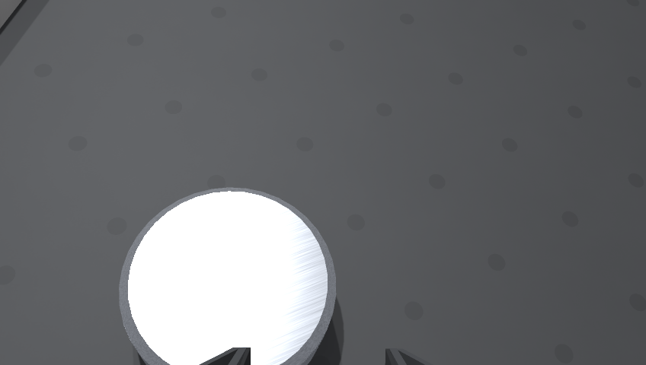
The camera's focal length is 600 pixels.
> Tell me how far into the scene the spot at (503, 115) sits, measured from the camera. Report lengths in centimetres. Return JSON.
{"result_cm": 33.3}
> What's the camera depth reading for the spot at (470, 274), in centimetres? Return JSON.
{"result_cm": 28.4}
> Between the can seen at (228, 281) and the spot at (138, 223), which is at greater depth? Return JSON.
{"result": "spot at (138, 223)"}
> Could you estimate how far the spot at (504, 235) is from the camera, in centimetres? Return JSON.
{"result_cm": 29.7}
